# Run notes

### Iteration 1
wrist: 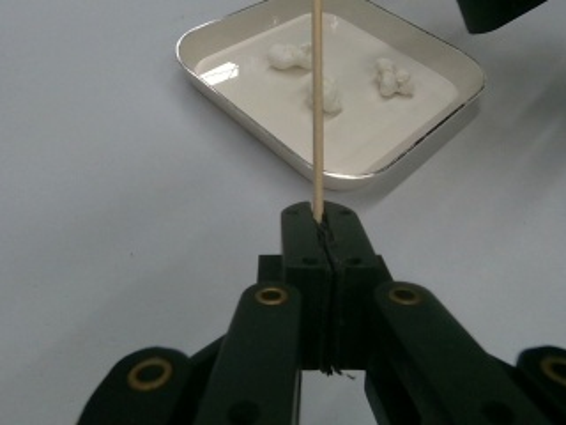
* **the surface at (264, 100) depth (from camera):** 23 cm
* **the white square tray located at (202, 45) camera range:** 24 cm

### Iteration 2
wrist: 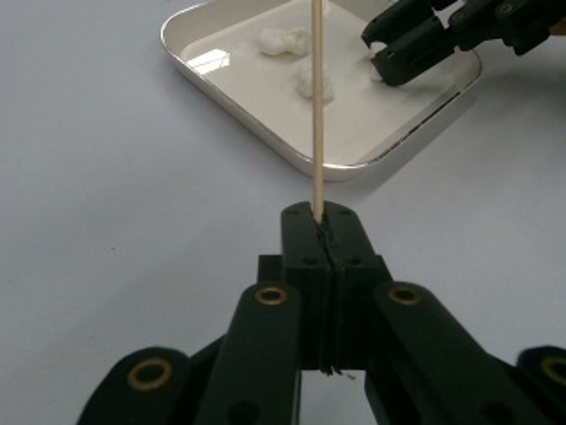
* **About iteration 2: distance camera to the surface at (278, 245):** 17 cm
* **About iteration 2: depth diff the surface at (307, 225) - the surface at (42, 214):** -7 cm
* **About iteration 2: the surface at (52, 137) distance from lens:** 19 cm
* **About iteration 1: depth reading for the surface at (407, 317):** 7 cm
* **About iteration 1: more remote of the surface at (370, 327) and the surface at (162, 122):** the surface at (162, 122)
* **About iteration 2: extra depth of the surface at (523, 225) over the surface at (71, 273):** 4 cm
